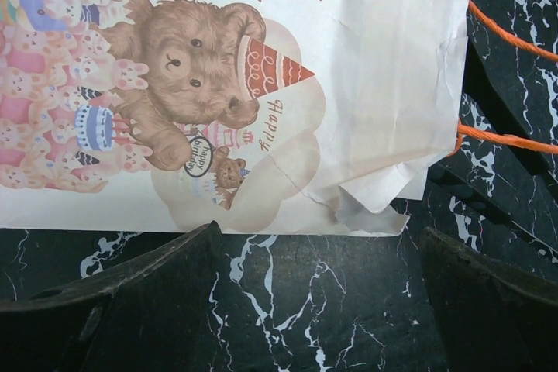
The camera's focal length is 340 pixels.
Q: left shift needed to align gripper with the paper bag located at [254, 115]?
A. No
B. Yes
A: B
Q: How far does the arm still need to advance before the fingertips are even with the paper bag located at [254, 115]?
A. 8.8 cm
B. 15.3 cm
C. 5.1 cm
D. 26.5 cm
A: C
